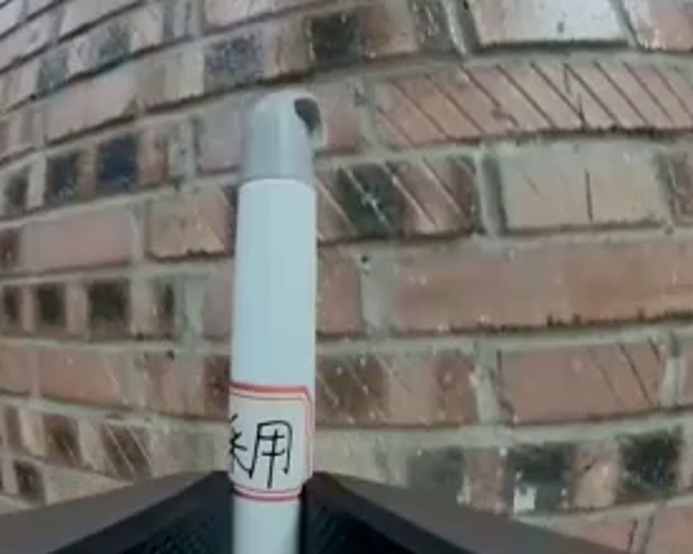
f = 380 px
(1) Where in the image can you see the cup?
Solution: I don't see any cup in this image.
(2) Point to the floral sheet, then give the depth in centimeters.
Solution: I don't see a floral sheet.
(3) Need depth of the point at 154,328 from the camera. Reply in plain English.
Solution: I'd say 25.2 cm.
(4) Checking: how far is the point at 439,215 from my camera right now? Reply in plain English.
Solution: The depth is 23.2 cm.
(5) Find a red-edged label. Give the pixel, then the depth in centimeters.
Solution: 265,454, 9.0 cm
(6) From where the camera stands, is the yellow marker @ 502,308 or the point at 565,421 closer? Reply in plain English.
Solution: I can't see the yellow marker here.
